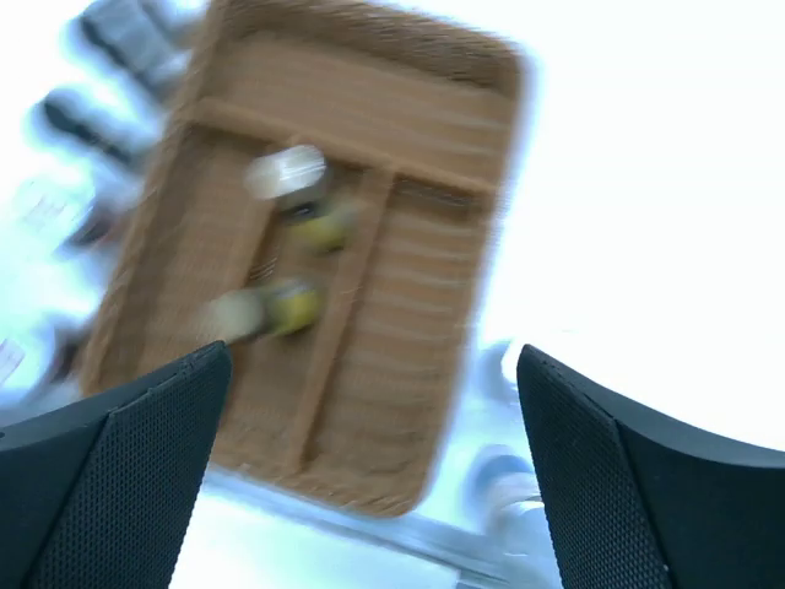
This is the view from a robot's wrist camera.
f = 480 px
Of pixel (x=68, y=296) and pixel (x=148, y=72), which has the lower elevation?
Pixel (x=68, y=296).
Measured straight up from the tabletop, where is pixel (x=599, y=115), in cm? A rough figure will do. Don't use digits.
Zero centimetres.
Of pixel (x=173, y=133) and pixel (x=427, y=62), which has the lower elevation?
Pixel (x=427, y=62).
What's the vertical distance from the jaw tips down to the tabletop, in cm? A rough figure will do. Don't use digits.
Twenty-eight centimetres.
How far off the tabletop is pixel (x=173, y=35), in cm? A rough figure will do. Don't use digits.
Three centimetres.
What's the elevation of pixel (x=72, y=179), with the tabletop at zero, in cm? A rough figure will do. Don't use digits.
Nine centimetres.
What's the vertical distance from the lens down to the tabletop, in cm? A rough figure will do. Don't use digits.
Forty-three centimetres.
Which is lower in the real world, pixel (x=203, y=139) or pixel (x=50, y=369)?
Pixel (x=203, y=139).
